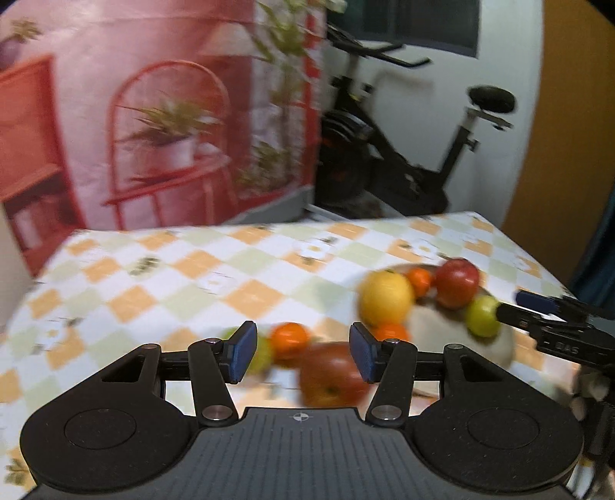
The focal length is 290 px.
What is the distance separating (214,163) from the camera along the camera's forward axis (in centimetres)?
89.0

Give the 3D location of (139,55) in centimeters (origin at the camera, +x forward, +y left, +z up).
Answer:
(51.0, 41.7, 52.6)

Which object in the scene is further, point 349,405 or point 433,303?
point 433,303

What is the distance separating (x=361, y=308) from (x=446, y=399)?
22.8 cm

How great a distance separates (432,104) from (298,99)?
67.2 centimetres

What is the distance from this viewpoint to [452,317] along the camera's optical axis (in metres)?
0.31

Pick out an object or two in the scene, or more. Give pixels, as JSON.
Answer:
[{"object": "green fruit", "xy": [261, 352]}]

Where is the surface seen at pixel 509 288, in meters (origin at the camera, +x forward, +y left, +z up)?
(0.361, -0.322, -0.044)

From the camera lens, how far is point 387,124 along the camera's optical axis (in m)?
1.36

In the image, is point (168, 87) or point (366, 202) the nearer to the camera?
point (168, 87)

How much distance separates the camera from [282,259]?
404mm

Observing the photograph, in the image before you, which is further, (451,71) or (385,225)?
(451,71)

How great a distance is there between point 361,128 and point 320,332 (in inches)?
44.64

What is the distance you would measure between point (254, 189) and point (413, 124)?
0.88 meters

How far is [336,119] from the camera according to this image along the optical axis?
1.23 m

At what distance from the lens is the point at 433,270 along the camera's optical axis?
13.70 inches

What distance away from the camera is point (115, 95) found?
20.48 inches

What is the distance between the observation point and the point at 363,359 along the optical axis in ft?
0.36
